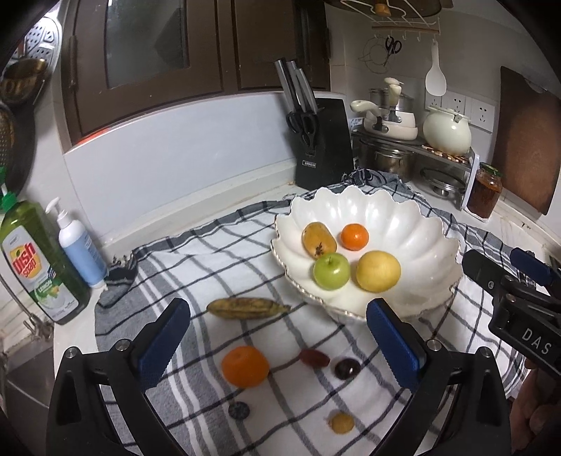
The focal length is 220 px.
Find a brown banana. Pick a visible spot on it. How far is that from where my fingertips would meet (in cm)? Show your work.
Where the fingertips would meet: at (277, 294), depth ≈ 13.1 cm
Brown banana: at (247, 308), depth ≈ 24.8 cm
Forward = object depth - fingertip depth = 24.8 - 13.1 = 11.7 cm
Right of the fingertips ≈ -3.6 cm
Down from the fingertips ≈ 4.9 cm
Total distance = √(forward² + right² + down²) = √(11.7² + (-3.6)² + 4.9²) = 13.2 cm
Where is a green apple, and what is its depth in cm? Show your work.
Pixel: (331, 271)
Edges: (317, 285), (345, 257)
Size in the image = √((345 - 317)² + (285 - 257)²) = 40 px
True size ≈ 5.0 cm
Distance = focal length × true size / size in the image = 220 × 5.0 / 40 = 27.5 cm
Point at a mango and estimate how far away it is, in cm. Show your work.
Pixel: (318, 238)
Edges: (304, 247), (330, 233)
Size in the image = √((330 - 304)² + (247 - 233)²) = 30 px
True size ≈ 4.6 cm
Distance = focal length × true size / size in the image = 220 × 4.6 / 30 = 33.7 cm
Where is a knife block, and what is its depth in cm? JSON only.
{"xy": [324, 140], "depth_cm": 44.2}
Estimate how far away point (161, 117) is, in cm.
31.3
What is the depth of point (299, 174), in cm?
54.1
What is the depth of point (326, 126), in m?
0.426
